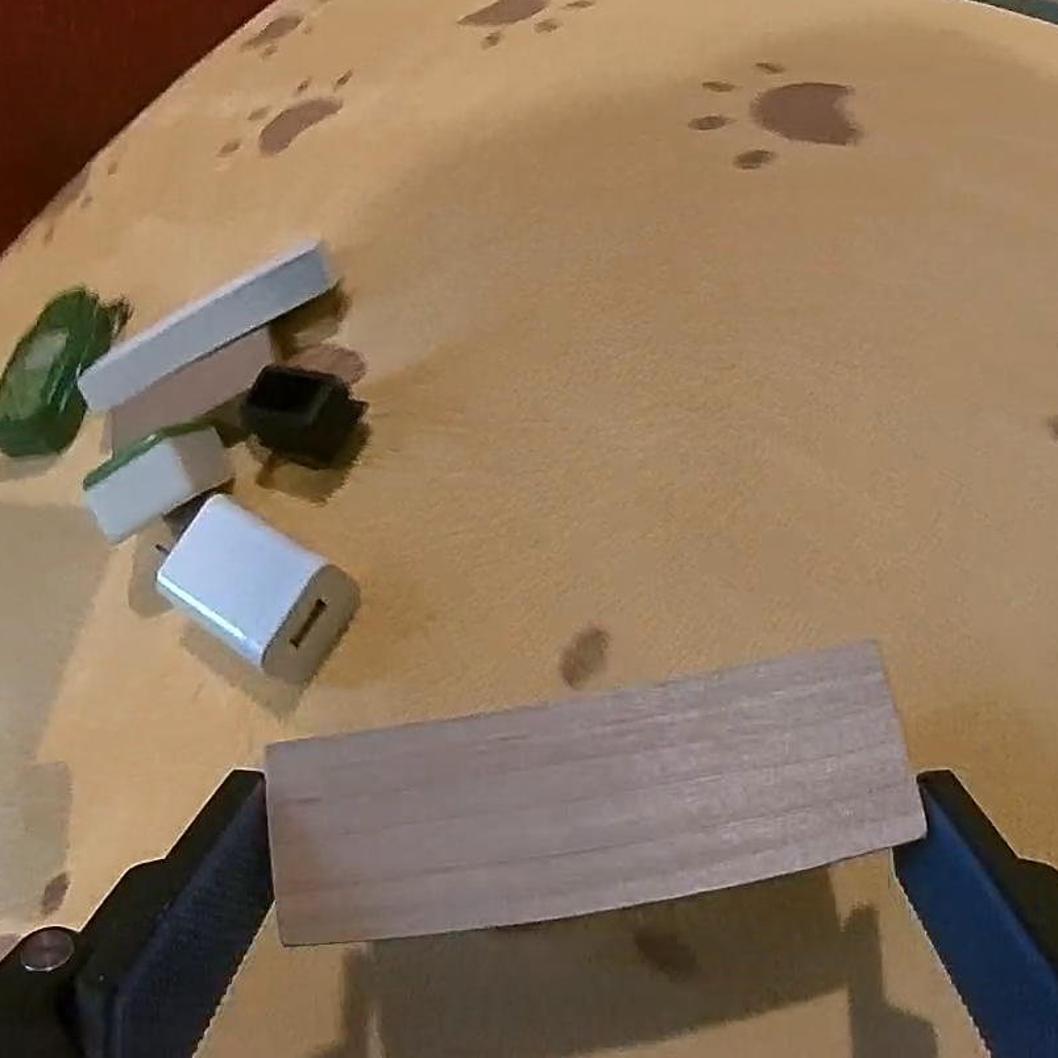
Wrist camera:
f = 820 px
(1) Can the hand, opened 5 centimetres, get around the wooden block @ x=764, y=768?
Solution: Yes.
(2) Camera-to-white cube charger @ x=245, y=584 range?
Solution: Around 17.0 centimetres.
(3) I'm wondering how far the wooden block @ x=764, y=768 is from the white cube charger @ x=245, y=584.
Solution: Around 12.3 centimetres.
